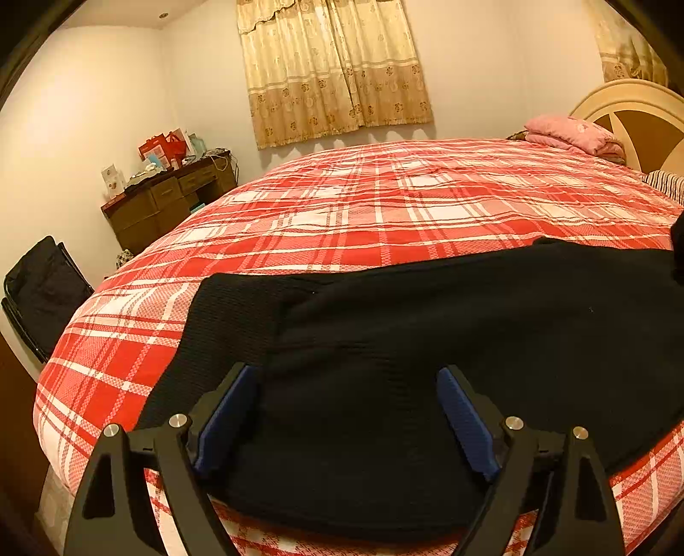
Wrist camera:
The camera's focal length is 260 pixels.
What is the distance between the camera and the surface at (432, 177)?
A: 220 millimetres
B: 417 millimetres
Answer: B: 417 millimetres
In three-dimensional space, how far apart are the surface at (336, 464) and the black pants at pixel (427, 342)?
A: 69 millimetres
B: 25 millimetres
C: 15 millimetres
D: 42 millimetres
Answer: A: 69 millimetres
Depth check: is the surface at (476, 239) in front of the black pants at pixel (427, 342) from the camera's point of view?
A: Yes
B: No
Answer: B: No
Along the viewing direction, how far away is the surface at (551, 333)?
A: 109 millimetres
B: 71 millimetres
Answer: A: 109 millimetres
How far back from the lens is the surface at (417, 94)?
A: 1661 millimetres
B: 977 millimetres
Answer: A: 1661 millimetres
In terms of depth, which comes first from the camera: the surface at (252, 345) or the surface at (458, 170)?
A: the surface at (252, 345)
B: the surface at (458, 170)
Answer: A: the surface at (252, 345)
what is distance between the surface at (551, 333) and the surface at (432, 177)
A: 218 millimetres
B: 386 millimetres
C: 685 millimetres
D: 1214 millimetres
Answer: B: 386 millimetres
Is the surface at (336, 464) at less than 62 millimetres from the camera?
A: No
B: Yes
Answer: A: No
